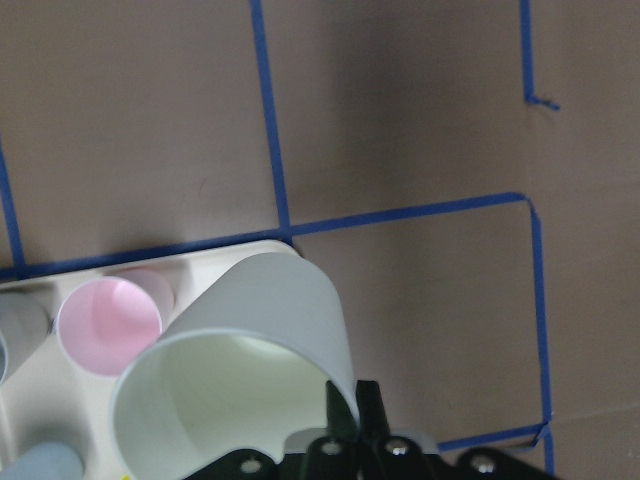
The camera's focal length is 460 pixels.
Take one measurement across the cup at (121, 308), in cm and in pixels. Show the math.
Physical span ≈ 9.5 cm
Opposite edges: (69, 357), (159, 274)
Span in the image = sqrt((159 - 69)^2 + (357 - 274)^2) = 122 px
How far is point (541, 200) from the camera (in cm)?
44.5
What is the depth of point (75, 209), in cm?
41.1
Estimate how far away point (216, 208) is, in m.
0.421
